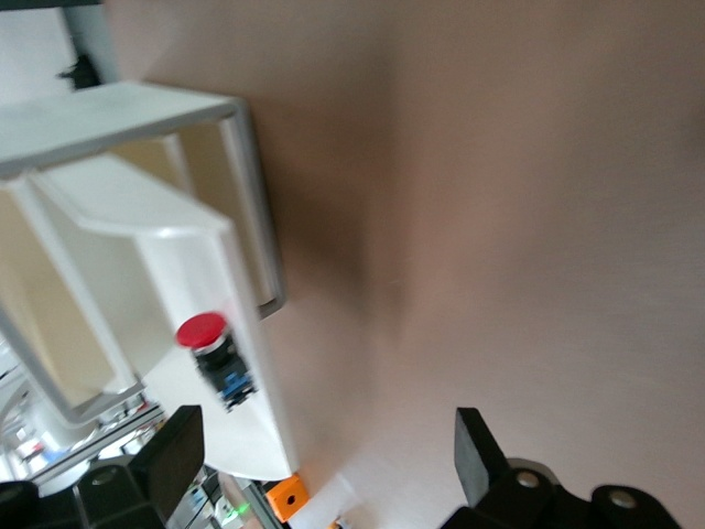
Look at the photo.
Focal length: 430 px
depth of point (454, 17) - 24.2 cm
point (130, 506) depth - 9.2 cm
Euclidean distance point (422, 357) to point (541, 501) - 31.3 cm
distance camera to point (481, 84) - 24.6 cm
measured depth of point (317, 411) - 70.2 cm
